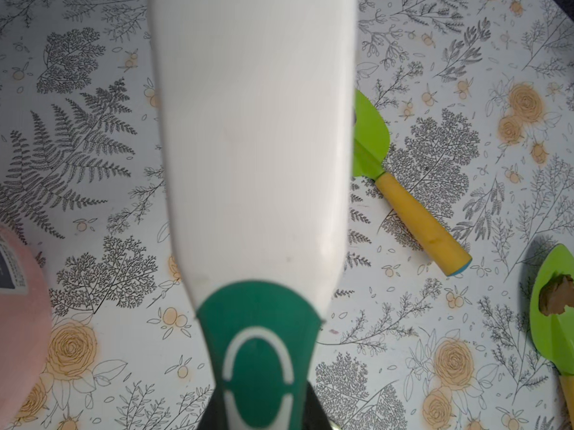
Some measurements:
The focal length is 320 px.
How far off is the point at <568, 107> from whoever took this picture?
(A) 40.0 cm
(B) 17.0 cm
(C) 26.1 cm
A
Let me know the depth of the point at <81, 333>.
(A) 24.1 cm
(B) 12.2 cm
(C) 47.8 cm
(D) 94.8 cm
A
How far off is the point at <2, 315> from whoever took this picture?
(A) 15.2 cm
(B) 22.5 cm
A
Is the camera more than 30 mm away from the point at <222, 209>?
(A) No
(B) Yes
B
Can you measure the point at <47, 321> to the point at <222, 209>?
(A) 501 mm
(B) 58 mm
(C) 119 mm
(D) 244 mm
D
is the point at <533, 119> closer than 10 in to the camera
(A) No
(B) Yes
A
